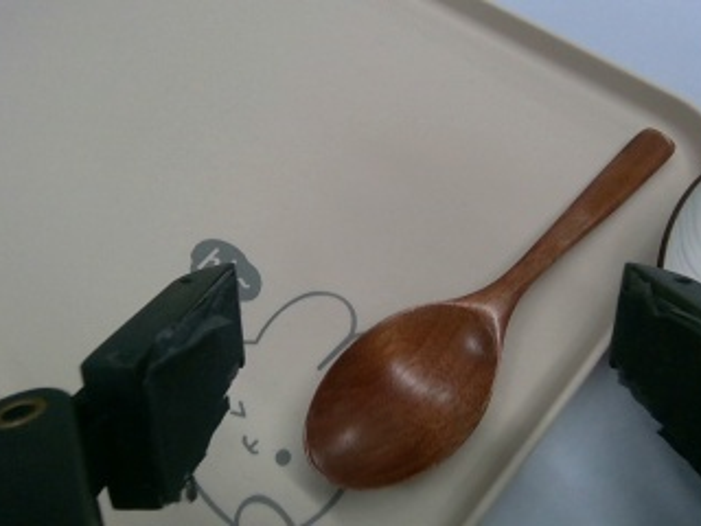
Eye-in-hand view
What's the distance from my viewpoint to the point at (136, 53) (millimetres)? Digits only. 241
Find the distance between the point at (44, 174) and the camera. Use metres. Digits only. 0.205
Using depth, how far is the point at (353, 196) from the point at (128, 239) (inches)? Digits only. 3.4
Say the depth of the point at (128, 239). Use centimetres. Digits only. 18.5
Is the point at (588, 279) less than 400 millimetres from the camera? Yep.
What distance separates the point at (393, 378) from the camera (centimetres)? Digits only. 13.2
